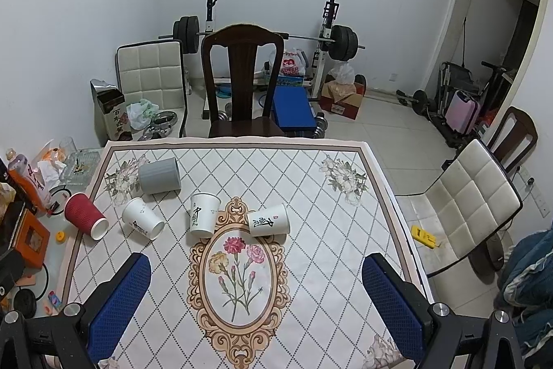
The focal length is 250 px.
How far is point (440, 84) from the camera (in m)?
2.29
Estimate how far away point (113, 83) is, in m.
1.23
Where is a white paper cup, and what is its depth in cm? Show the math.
Pixel: (204, 204)
Opposite edges: (203, 238), (206, 192)
Apparent size = sqrt((206 - 203)^2 + (238 - 192)^2) = 46 px
Physical size: about 10.2 cm
Depth = focal length * physical size / apparent size = 250 * 10.2 / 46 = 55.4 cm
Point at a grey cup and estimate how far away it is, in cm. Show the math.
Pixel: (159, 176)
Opposite edges: (156, 161), (162, 192)
Apparent size = sqrt((162 - 156)^2 + (192 - 161)^2) = 32 px
Physical size: about 7.9 cm
Depth = focal length * physical size / apparent size = 250 * 7.9 / 32 = 61.7 cm
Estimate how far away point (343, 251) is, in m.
0.57
